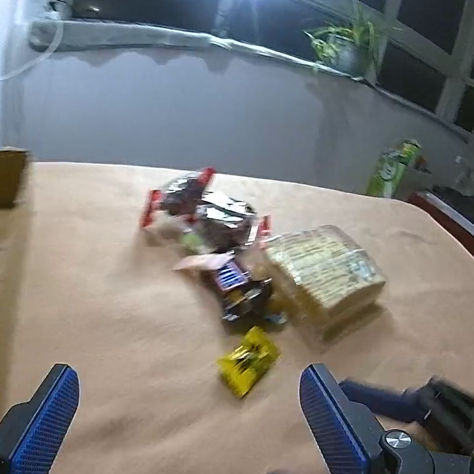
Suppose the yellow snack packet at pixel (x=247, y=361) gets carried past the potted plant to its far side. Would it go left or right across the image?
Right.
After rotating the image 180 degrees, would the potted plant be shown lower than the yellow snack packet at pixel (x=247, y=361)?
Yes.
If the robot finishes with the potted plant and moves on to the yellow snack packet at pixel (x=247, y=361), is its sideways motion in the image to the right or left?
Left.
Sorting objects by depth in ascending order, with depth measured from the camera, which comes first, the yellow snack packet at pixel (x=247, y=361) or the potted plant?
The yellow snack packet.
If the robot was trying to centre the tan cloth at pixel (x=138, y=438), did its aim overshoot to the right?
Yes.
If the yellow snack packet at pixel (x=247, y=361) is ranked as less distant from the camera than the potted plant, is that ranking correct or wrong?
Correct.
